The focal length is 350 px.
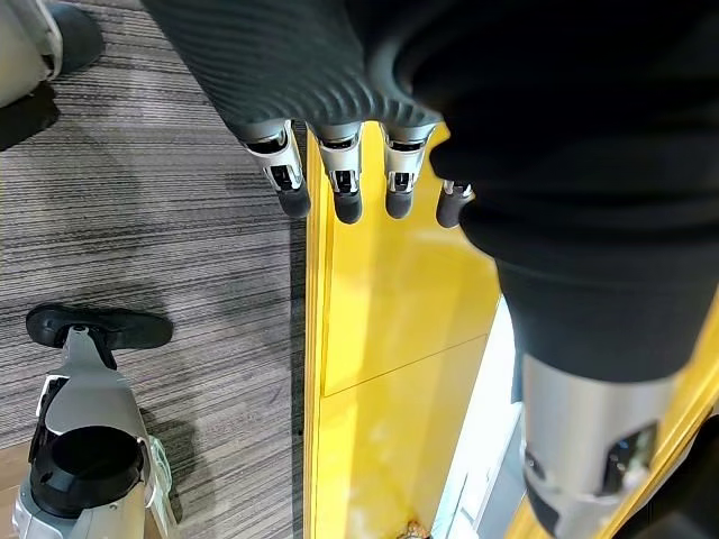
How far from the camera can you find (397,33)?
5.5 centimetres

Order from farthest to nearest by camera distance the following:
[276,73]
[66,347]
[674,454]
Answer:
[66,347] → [674,454] → [276,73]

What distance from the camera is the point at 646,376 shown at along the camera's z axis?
0.188 feet

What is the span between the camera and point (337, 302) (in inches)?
20.27

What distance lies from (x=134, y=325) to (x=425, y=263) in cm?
47.6

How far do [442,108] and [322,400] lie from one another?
1.884 ft

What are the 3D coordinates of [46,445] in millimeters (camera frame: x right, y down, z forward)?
(-262, 126, 285)

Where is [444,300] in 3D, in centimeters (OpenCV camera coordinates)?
(14.6, 1.9, 67.1)

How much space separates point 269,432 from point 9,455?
44.9cm

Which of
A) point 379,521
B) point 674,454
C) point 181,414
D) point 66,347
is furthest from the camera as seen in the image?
point 379,521

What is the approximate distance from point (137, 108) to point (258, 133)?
0.505m

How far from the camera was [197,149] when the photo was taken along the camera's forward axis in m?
0.531

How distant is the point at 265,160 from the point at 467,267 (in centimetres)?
58.4

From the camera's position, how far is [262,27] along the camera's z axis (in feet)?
0.202

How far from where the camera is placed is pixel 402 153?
14.4cm

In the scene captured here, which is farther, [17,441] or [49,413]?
[17,441]

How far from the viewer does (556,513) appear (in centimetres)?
7.7

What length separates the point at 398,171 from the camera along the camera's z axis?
158 mm

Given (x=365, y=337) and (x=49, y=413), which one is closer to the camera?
(x=49, y=413)

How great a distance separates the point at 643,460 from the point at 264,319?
695 mm

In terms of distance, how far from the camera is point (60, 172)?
45.9 centimetres

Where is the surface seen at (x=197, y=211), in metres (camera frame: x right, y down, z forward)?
(-0.272, -0.126, 0.564)

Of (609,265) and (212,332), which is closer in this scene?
(609,265)
